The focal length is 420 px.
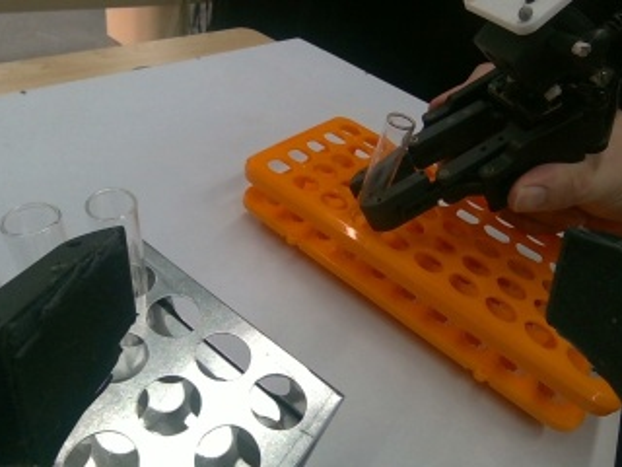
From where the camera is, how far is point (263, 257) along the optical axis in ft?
0.928

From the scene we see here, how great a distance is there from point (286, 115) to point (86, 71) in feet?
0.745

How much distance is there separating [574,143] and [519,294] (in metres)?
0.088

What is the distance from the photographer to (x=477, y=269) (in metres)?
0.258

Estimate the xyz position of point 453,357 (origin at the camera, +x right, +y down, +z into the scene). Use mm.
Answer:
(80, 70, 241)

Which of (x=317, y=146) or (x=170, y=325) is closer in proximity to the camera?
(x=170, y=325)

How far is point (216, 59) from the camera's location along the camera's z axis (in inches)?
19.99

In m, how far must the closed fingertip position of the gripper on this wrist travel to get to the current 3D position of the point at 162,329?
0.073

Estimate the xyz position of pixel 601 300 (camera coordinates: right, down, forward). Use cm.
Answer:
(5.3, 1.2, 7.9)

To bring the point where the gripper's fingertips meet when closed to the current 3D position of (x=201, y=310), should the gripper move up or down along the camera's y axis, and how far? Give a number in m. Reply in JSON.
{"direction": "down", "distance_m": 0.026}

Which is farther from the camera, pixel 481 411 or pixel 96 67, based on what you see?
pixel 96 67

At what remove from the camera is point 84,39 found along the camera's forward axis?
1982mm

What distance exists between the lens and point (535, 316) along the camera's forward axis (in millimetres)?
232

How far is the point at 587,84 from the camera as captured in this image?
20.6 cm

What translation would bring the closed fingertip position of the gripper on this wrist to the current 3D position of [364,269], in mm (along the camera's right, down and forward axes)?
(28, 21, 157)

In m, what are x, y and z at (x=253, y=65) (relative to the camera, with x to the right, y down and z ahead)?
(-0.071, -0.208, 0.519)

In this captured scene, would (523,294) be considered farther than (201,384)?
Yes

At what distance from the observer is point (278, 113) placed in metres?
0.438

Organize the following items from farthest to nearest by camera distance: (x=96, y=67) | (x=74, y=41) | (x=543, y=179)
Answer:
(x=74, y=41) > (x=96, y=67) > (x=543, y=179)

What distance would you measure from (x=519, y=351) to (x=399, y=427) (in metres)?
0.072

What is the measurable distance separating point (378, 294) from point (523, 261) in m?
0.095

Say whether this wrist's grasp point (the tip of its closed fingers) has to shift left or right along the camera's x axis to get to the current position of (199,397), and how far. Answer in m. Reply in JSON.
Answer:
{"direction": "left", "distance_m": 0.040}

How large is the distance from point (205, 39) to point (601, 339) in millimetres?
627

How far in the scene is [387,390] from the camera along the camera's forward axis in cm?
23.2

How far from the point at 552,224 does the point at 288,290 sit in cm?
17.6

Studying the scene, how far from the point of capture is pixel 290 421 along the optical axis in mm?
138

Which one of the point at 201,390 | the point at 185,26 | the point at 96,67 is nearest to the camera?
the point at 201,390
